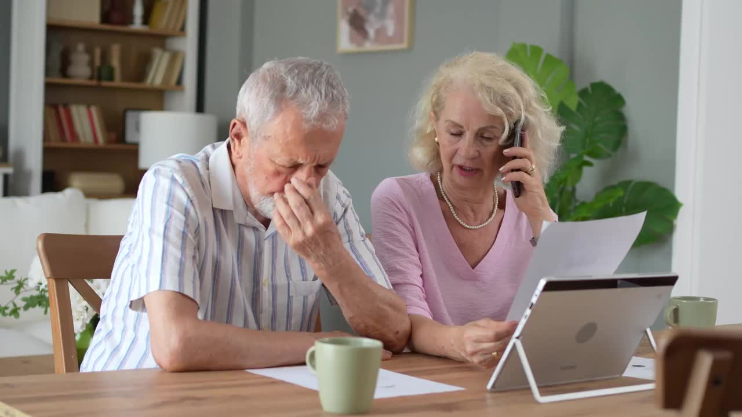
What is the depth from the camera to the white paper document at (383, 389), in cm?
132.0
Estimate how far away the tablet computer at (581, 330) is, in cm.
131.2
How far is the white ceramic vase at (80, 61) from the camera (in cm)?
595.7
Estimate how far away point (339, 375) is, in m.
1.104
